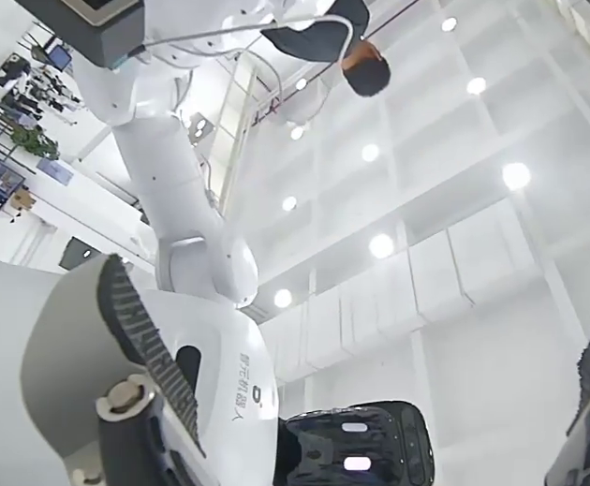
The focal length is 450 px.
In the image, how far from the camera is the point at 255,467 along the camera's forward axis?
46.7cm

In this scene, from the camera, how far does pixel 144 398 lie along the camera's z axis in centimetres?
8.0

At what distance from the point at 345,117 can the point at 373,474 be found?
717.2cm

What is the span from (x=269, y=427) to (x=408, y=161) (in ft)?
19.60

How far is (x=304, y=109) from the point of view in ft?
25.48

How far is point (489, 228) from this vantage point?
4745 millimetres

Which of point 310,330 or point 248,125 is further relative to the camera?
point 248,125

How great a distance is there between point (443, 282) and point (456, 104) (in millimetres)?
2709

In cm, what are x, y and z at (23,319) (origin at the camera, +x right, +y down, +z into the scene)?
(-23.2, 6.7, 41.8)

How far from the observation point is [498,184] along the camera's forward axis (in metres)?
5.30

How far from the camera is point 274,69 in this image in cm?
798.2

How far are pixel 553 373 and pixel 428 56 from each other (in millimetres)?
5209

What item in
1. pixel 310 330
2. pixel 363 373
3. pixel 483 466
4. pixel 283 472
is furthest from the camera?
pixel 310 330

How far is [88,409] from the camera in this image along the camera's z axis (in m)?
0.09

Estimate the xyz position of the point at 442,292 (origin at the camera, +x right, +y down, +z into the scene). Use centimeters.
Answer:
(161.6, 54.3, 475.6)

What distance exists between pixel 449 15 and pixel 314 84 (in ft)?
8.07

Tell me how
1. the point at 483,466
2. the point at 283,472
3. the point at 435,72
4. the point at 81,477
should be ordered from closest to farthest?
the point at 81,477 < the point at 283,472 < the point at 483,466 < the point at 435,72

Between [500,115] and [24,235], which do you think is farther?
[24,235]

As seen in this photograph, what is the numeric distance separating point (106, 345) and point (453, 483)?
14.527 feet

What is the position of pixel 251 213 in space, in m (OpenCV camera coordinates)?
(-0.688, -0.479, 7.579)

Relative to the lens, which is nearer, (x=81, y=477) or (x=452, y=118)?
(x=81, y=477)

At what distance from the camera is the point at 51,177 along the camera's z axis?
253.96 inches

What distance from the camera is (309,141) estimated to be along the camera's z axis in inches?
297.20
